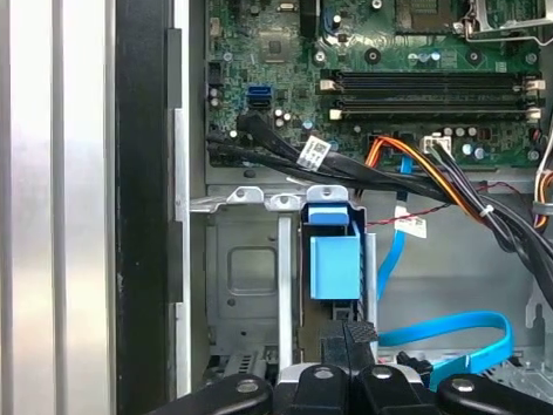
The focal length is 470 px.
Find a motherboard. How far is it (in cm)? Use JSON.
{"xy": [360, 26], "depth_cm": 33.9}
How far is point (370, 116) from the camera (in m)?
0.323
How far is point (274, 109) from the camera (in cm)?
33.4
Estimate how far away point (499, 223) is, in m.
0.282
